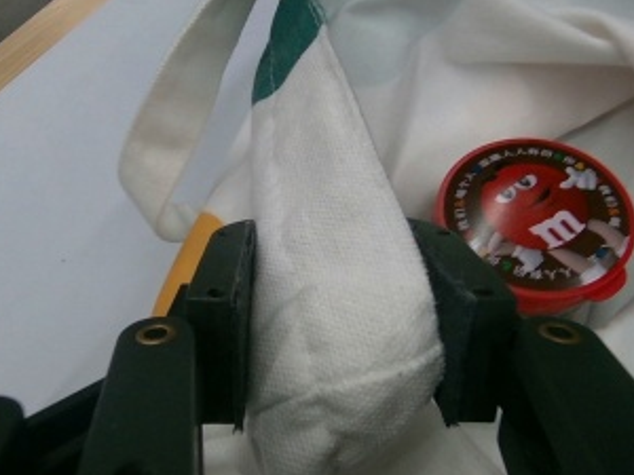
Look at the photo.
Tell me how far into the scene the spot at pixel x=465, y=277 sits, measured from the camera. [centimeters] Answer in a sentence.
The spot at pixel x=465, y=277 sits 8.1 cm from the camera.
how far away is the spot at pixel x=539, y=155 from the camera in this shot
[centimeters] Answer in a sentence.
From the lens, the spot at pixel x=539, y=155 is about 17.1 cm away.
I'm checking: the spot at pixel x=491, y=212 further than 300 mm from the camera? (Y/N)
N
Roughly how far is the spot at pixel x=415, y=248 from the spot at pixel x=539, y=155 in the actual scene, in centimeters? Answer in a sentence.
The estimated distance from the spot at pixel x=539, y=155 to the spot at pixel x=415, y=248 is 10.4 cm.
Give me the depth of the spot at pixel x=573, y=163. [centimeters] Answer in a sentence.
The spot at pixel x=573, y=163 lies at roughly 16.8 cm from the camera.
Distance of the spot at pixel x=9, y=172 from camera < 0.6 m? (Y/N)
Y
